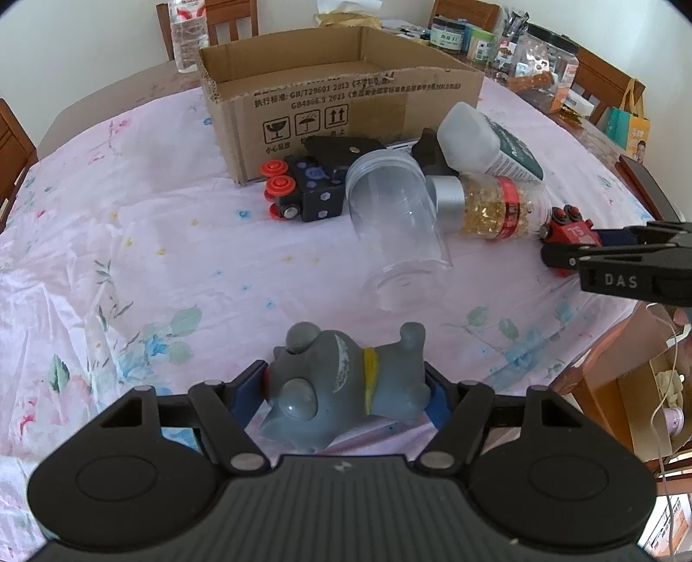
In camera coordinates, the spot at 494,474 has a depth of 5.1 cm.
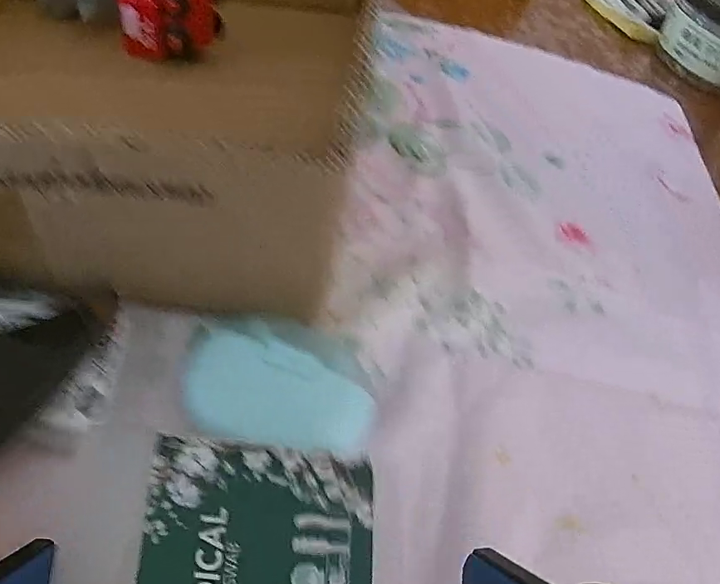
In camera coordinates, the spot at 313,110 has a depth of 27.2 cm.
